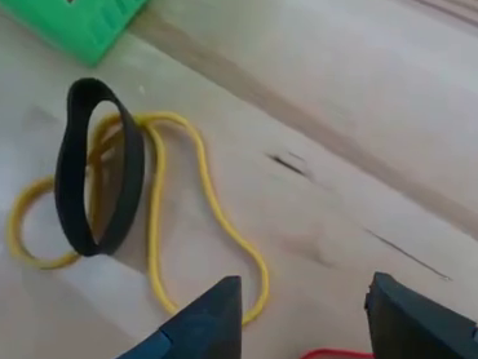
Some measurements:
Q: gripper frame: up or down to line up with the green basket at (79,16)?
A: up
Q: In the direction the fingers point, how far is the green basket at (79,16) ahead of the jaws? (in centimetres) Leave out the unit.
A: 5.6
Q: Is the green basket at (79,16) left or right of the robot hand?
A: left
